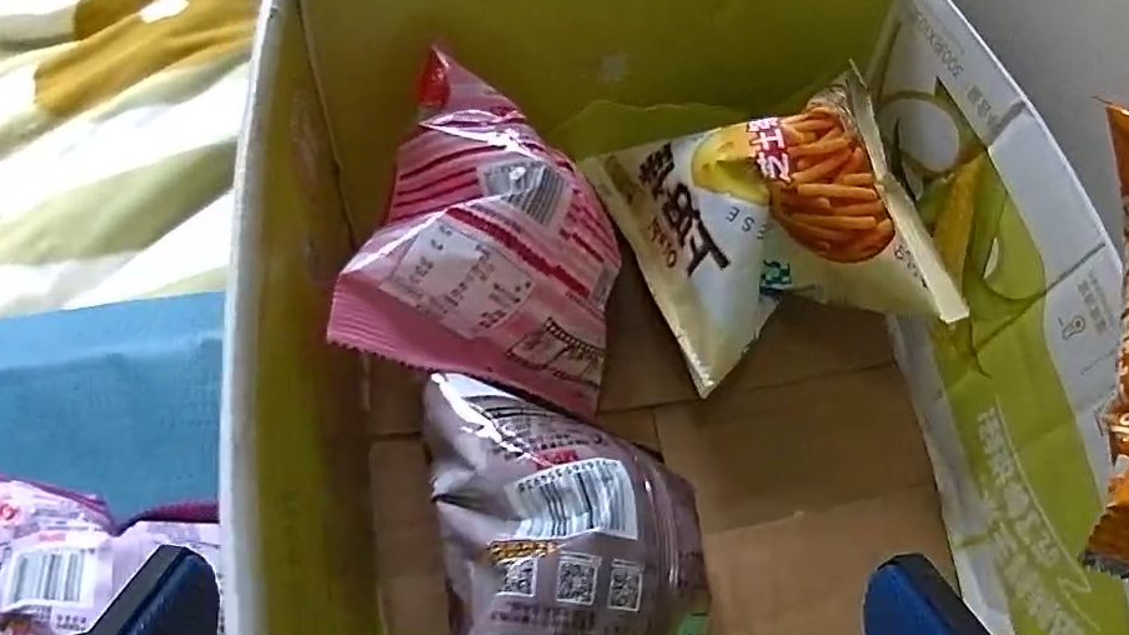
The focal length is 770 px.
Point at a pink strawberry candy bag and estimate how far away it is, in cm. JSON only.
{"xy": [493, 263], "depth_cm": 23.5}
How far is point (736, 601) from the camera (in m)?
0.278
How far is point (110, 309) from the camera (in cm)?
32.5
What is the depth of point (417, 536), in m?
0.274
